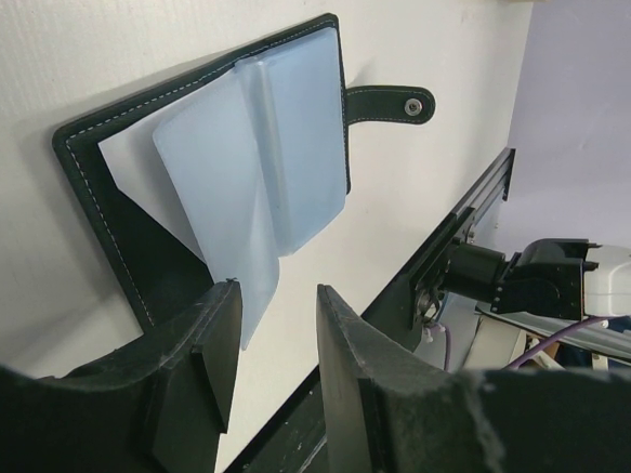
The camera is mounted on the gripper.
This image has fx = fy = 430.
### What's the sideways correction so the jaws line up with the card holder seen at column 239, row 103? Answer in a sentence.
Taken left-right from the claw, the card holder seen at column 239, row 103 is located 1.6 cm left.

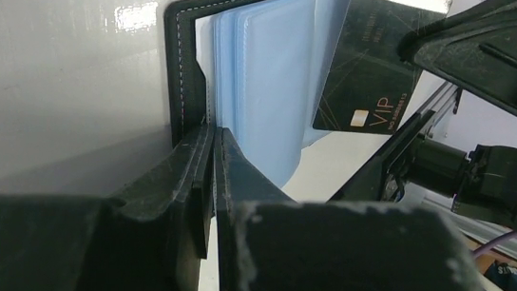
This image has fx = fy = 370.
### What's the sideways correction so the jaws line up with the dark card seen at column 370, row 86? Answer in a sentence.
Taken left-right from the claw, the dark card seen at column 370, row 86 is located 8.7 cm right.

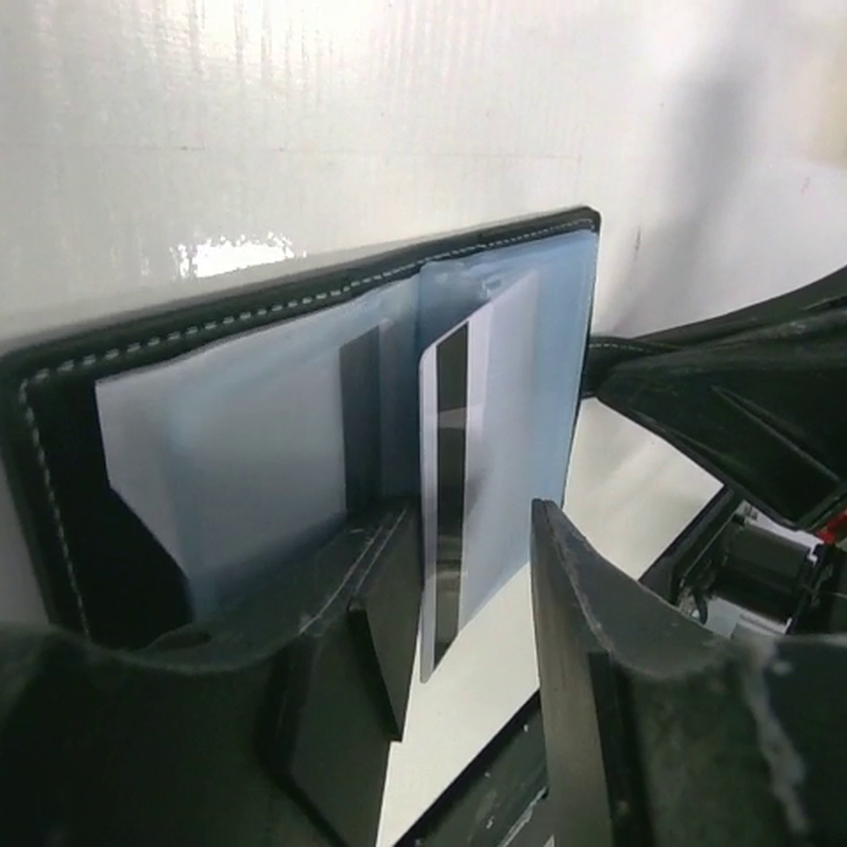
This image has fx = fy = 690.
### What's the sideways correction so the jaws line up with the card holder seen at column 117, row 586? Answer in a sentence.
Taken left-right from the claw, the card holder seen at column 117, row 586 is located 5.2 cm left.

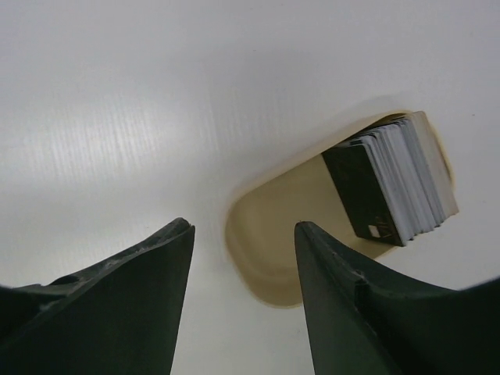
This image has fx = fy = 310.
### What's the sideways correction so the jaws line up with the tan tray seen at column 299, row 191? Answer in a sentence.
Taken left-right from the claw, the tan tray seen at column 299, row 191 is located 4.6 cm right.

